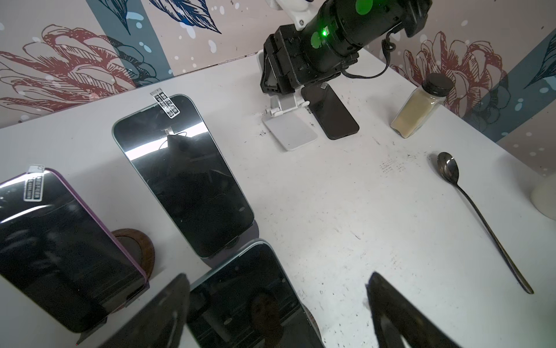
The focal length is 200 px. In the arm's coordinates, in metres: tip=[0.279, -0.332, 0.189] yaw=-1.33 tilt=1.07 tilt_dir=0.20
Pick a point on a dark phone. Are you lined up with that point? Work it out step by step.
Dark phone: pixel (250, 295)
Spot straight below the gripper: (271, 291)
Gap right in the image: about -0.015 m
Gap up in the image: about -0.002 m
Image right, in the arm's axes = (cos(yaw), sin(yaw)) = (cos(-1.33), sin(-1.33)) = (0.238, -0.971)
Image up, in the arm's axes = (-sin(yaw), cos(yaw)) = (0.971, 0.238)
Move = gap right * image right + gap up * image up = -0.015 * (0.238, -0.971) + (-0.002) * (0.971, 0.238) = (-0.006, 0.014) m
New position = tip + move = (0.279, -0.332) + (-0.006, 0.014) = (0.273, -0.318) m
Distance to move = sqrt((-0.006)^2 + 0.014^2) = 0.015 m
Lined up (within 0.02 m)? 0.015 < 0.02, so yes
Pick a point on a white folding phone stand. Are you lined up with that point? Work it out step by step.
White folding phone stand: pixel (290, 132)
Spot straight below the gripper: (271, 291)
Gap right in the image: about 0.040 m
Gap up in the image: about 0.263 m
Image right, in the arm's axes = (cos(yaw), sin(yaw)) = (cos(-1.33), sin(-1.33)) = (0.238, -0.971)
Image up, in the arm's axes = (-sin(yaw), cos(yaw)) = (0.971, 0.238)
Move = gap right * image right + gap up * image up = 0.040 * (0.238, -0.971) + 0.263 * (0.971, 0.238) = (0.265, 0.024) m
New position = tip + move = (0.279, -0.332) + (0.265, 0.024) = (0.544, -0.308) m
Distance to move = sqrt(0.265^2 + 0.024^2) = 0.266 m
Lined up (within 0.02 m)? 0.266 >= 0.02, so no
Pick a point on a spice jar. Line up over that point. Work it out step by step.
Spice jar: pixel (421, 105)
Spot straight below the gripper: (271, 291)
Gap right in the image: about 0.259 m
Gap up in the image: about 0.263 m
Image right, in the arm's axes = (cos(yaw), sin(yaw)) = (cos(-1.33), sin(-1.33)) = (0.238, -0.971)
Image up, in the arm's axes = (-sin(yaw), cos(yaw)) = (0.971, 0.238)
Move = gap right * image right + gap up * image up = 0.259 * (0.238, -0.971) + 0.263 * (0.971, 0.238) = (0.317, -0.189) m
New position = tip + move = (0.279, -0.332) + (0.317, -0.189) = (0.596, -0.521) m
Distance to move = sqrt(0.317^2 + (-0.189)^2) = 0.369 m
Lined up before moving (within 0.02 m)? 0.369 >= 0.02, so no
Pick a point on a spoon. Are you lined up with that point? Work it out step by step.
Spoon: pixel (482, 217)
Spot straight below the gripper: (271, 291)
Gap right in the image: about 0.338 m
Gap up in the image: about 0.102 m
Image right, in the arm's axes = (cos(yaw), sin(yaw)) = (cos(-1.33), sin(-1.33)) = (0.238, -0.971)
Image up, in the arm's axes = (-sin(yaw), cos(yaw)) = (0.971, 0.238)
Move = gap right * image right + gap up * image up = 0.338 * (0.238, -0.971) + 0.102 * (0.971, 0.238) = (0.179, -0.304) m
New position = tip + move = (0.279, -0.332) + (0.179, -0.304) = (0.458, -0.636) m
Distance to move = sqrt(0.179^2 + (-0.304)^2) = 0.353 m
Lined up (within 0.02 m)? 0.353 >= 0.02, so no
